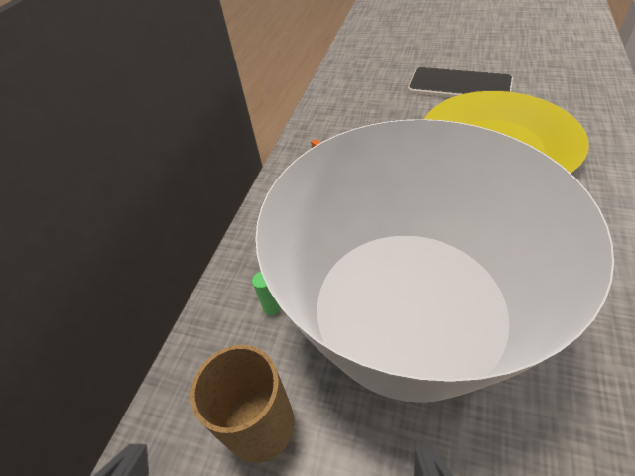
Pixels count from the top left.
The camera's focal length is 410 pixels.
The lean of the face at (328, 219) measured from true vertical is 15 deg.
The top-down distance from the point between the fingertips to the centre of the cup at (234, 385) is 10.8 cm.
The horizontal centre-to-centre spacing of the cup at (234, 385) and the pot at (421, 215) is 17.4 cm.
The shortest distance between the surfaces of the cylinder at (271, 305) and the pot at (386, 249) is 2.5 cm.
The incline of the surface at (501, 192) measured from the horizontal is 76 deg.
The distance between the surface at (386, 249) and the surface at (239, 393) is 21.0 cm.
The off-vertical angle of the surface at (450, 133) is 11 deg.
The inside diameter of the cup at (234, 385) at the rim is 5.5 cm.
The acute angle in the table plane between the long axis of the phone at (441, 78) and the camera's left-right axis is 20 deg.
